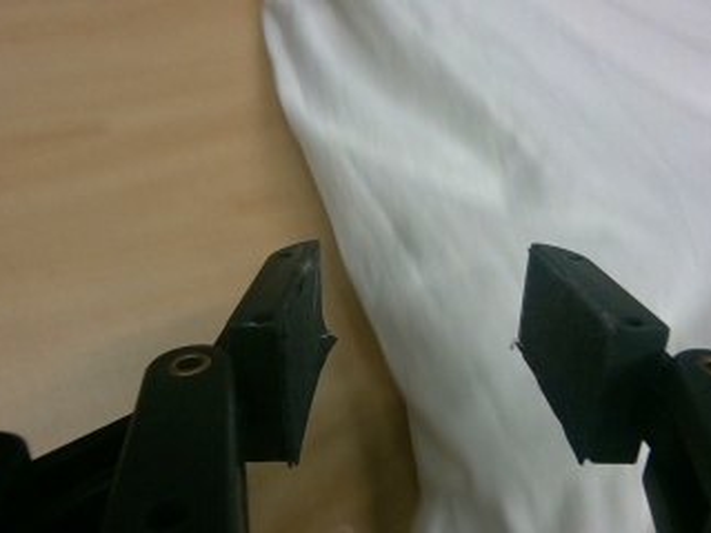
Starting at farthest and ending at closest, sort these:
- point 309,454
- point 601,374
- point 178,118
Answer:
point 178,118
point 309,454
point 601,374

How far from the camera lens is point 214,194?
0.187 meters

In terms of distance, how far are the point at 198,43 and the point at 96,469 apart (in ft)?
0.714

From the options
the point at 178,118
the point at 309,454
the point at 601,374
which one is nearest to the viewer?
the point at 601,374

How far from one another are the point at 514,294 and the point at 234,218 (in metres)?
0.109

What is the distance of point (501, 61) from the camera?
255mm

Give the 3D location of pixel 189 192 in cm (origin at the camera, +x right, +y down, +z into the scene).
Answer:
(-6.3, -2.8, 18.7)

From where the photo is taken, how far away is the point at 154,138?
0.198 m

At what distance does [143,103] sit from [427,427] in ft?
0.570

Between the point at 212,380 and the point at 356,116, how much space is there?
17.4 centimetres

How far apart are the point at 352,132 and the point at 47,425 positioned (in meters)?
0.153

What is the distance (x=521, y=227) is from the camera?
19.8 centimetres

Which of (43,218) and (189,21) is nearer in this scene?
(43,218)

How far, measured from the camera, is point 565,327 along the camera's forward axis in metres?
0.085

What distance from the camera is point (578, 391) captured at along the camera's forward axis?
8.0 centimetres

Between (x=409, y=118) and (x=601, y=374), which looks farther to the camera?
(x=409, y=118)

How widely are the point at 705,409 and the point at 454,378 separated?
0.104m

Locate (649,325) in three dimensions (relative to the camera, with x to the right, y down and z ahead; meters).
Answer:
(0.045, 0.009, 0.071)

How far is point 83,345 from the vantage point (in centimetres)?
15.2

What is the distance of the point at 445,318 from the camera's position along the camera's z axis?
0.558 feet

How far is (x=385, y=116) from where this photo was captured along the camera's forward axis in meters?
0.222

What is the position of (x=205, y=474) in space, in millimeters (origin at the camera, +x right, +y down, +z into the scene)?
(-16, 23, 53)

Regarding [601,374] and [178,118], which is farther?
[178,118]
